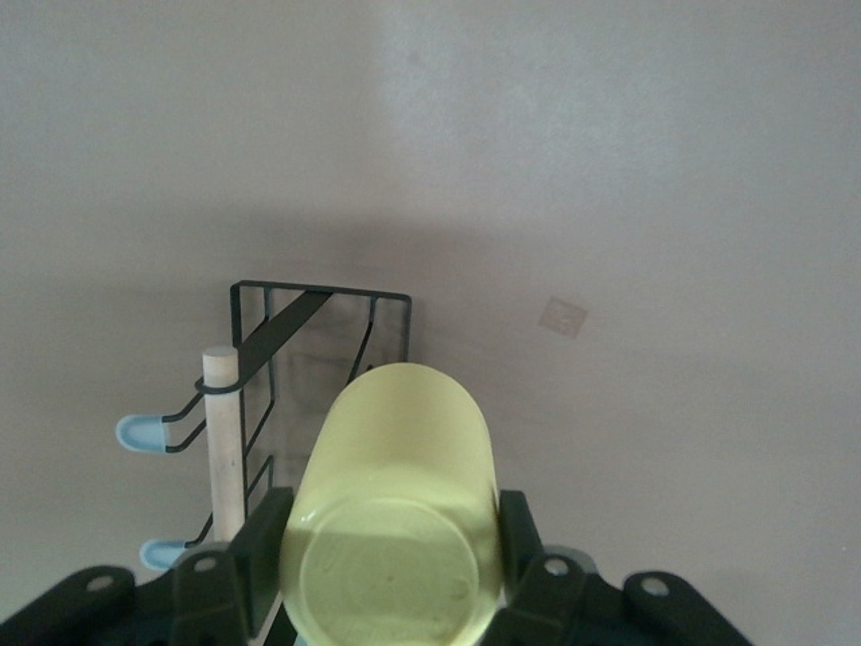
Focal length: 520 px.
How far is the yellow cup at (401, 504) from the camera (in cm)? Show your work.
True span: about 5.4 cm
Edges: (295, 504), (495, 504)
Span in the image = 495 - 295 = 200 px
Distance from the camera = focal length * true span / span in the image = 520 * 5.4 / 200 = 14.0 cm
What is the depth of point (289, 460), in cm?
42.1
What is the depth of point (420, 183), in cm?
35.1
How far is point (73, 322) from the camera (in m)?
0.40
